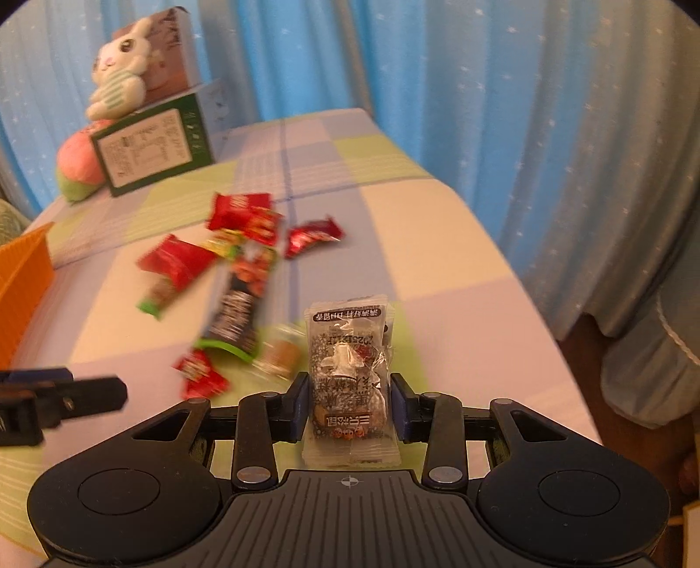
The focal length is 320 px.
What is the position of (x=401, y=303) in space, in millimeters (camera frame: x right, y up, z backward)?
(37, 0, -232)

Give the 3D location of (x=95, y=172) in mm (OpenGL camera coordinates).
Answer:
(-482, 247, -446)

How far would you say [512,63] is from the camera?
1.714 ft

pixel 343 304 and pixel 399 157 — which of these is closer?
pixel 343 304

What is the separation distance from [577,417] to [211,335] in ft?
0.776

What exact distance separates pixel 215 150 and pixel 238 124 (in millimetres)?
232

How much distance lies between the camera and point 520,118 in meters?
0.638

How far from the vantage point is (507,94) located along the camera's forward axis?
0.583 meters

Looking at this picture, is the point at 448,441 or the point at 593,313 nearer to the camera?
the point at 448,441

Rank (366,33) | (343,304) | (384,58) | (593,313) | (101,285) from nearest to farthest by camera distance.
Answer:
(343,304) → (101,285) → (366,33) → (384,58) → (593,313)

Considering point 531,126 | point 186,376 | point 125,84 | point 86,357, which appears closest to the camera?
point 186,376

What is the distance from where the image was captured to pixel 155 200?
1.315 feet

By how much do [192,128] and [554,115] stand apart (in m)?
0.798

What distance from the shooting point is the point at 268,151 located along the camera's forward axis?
1.525 feet

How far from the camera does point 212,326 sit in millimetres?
207

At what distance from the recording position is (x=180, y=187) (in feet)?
1.360

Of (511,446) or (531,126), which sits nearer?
(511,446)

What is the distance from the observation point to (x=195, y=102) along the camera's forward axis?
385 mm

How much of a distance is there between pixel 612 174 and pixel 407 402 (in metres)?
0.936

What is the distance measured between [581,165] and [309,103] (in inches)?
29.26

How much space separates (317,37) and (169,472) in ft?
2.695

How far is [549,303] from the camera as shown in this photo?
1018 mm

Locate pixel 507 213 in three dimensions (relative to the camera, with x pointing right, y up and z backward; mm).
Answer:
(472, 268, -873)
